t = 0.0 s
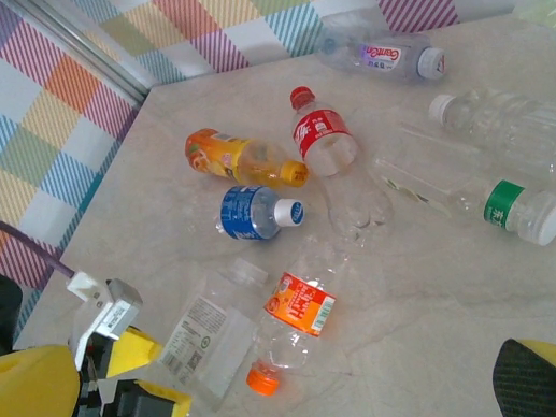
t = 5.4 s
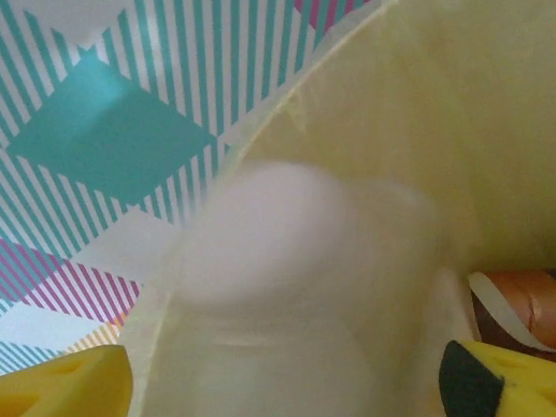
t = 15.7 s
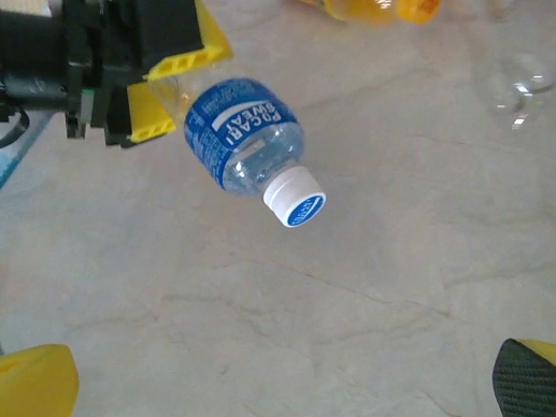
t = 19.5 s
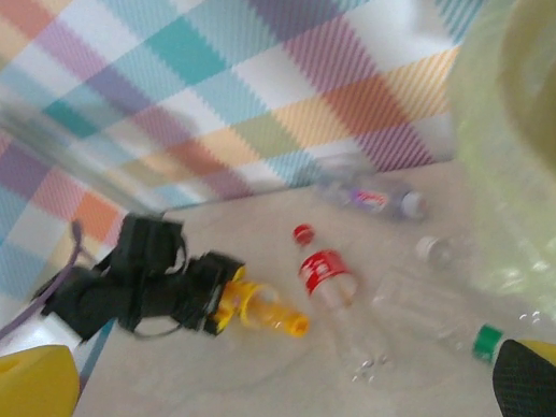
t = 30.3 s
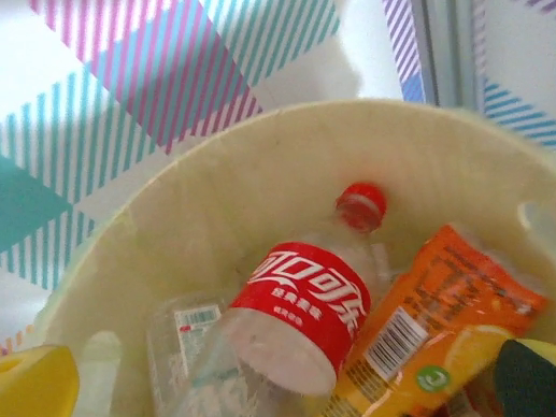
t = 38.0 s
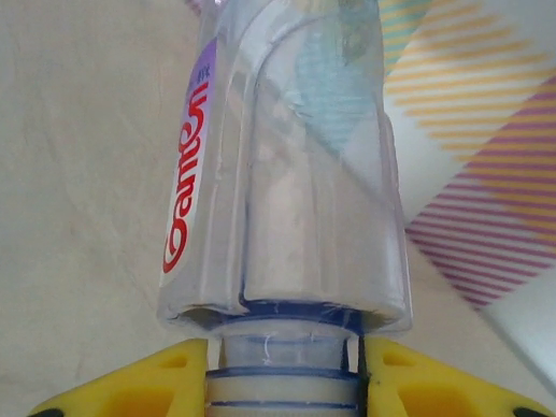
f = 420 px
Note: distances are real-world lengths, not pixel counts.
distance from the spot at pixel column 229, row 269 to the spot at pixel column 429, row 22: 10.5 inches
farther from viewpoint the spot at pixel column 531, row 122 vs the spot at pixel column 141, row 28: the spot at pixel column 141, row 28
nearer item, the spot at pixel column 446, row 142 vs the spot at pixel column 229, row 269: the spot at pixel column 229, row 269
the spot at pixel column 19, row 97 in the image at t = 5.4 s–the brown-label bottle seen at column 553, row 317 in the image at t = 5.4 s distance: 12.0 inches
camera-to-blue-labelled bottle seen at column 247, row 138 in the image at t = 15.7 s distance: 9.0 inches
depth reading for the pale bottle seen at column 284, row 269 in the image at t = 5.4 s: 6.3 inches
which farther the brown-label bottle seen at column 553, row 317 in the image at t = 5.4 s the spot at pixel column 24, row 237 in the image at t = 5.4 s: the spot at pixel column 24, row 237 in the image at t = 5.4 s
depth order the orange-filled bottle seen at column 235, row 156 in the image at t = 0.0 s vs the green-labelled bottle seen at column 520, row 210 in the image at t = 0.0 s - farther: the orange-filled bottle
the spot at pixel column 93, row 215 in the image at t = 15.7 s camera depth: 18.7 inches
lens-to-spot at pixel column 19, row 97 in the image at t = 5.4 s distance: 8.6 inches
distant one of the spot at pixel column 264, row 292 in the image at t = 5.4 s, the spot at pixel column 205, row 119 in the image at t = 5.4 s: the spot at pixel column 205, row 119 in the image at t = 5.4 s
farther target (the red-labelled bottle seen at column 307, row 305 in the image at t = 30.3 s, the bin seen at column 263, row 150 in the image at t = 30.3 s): the bin
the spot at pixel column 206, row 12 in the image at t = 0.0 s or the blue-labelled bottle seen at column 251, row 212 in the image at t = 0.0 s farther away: the spot at pixel column 206, row 12 in the image at t = 0.0 s
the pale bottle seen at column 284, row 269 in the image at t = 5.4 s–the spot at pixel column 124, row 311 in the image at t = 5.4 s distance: 12.6 inches
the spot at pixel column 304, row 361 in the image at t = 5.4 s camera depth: 7.0 inches
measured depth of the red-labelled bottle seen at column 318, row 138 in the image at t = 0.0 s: 18.0 inches
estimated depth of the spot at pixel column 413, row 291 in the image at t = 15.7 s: 10.3 inches
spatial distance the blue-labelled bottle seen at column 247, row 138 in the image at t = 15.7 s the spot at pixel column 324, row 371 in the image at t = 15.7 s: 6.1 inches
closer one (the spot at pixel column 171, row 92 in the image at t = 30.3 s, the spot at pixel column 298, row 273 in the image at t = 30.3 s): the spot at pixel column 298, row 273 in the image at t = 30.3 s
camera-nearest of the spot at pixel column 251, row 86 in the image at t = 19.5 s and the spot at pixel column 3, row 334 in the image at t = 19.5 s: the spot at pixel column 3, row 334 in the image at t = 19.5 s
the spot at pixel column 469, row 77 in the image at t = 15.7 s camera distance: 11.8 inches
